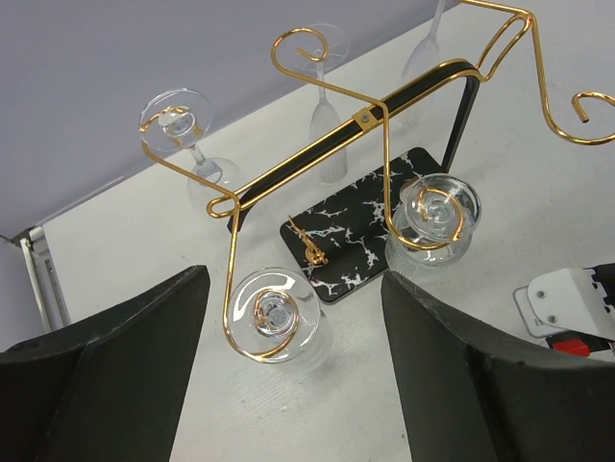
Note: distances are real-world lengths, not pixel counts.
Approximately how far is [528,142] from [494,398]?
0.65m

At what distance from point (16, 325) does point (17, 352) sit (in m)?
0.61

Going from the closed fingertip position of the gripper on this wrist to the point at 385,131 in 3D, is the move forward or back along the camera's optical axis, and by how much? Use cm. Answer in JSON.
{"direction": "forward", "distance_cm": 15.9}

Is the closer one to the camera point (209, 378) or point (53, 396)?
point (53, 396)

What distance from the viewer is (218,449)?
0.47 m

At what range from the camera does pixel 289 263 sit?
0.56 m

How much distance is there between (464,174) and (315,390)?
15.27 inches

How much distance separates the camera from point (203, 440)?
0.48 m

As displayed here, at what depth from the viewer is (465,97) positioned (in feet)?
1.25

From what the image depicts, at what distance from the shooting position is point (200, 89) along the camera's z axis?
59.7 centimetres

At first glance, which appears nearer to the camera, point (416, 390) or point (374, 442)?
point (416, 390)

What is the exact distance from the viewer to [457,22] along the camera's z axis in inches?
27.69

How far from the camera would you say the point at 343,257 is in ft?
1.76

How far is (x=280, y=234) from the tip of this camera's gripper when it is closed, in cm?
43.1

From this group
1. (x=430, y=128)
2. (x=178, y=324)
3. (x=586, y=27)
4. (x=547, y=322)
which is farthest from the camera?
(x=586, y=27)

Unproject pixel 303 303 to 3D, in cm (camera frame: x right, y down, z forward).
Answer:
(-0.2, 5.1, 28.2)

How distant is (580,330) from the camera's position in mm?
269

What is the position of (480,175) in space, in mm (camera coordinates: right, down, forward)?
(271, -92, 580)

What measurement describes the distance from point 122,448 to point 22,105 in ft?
1.79

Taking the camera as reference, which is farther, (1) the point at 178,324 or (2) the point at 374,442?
(2) the point at 374,442

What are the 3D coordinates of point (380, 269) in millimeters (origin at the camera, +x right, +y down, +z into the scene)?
(103, 48, 524)

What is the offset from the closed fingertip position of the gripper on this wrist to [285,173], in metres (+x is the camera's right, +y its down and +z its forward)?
(-0.011, -0.069, 0.170)

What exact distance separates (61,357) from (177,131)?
32.0 centimetres

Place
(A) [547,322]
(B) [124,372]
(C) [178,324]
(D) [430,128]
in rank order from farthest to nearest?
(D) [430,128] → (A) [547,322] → (C) [178,324] → (B) [124,372]

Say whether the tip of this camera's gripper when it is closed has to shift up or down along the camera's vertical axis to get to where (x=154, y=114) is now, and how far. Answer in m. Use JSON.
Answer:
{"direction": "up", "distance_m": 0.130}

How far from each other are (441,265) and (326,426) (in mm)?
285

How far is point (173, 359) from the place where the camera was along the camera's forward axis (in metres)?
0.11
